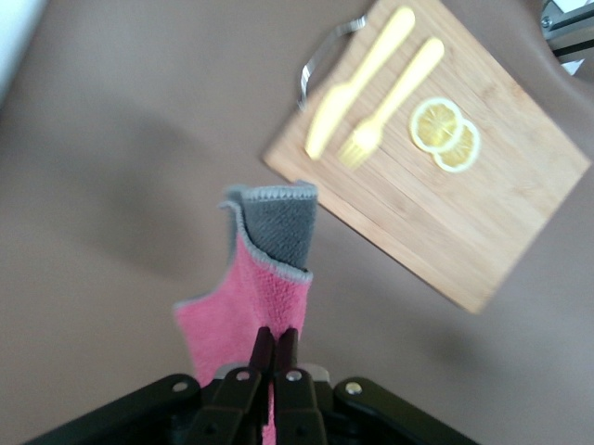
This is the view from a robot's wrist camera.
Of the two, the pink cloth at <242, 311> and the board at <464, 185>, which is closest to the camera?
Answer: pink cloth
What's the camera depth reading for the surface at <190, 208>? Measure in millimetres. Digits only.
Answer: 368
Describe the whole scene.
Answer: A black gripper holds a pink and grey cloth above a plain brownish-grey surface. Nearby is a wooden cutting board with a metal handle, and on it are a pale yellow knife, a matching fork and two lemon slices.
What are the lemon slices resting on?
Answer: The lemon slices are resting on a wooden cutting board, next to a yellow fork.
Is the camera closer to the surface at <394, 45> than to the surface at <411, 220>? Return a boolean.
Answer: True
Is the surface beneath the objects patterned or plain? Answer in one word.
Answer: Plain
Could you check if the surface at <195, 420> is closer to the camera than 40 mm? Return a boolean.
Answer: False
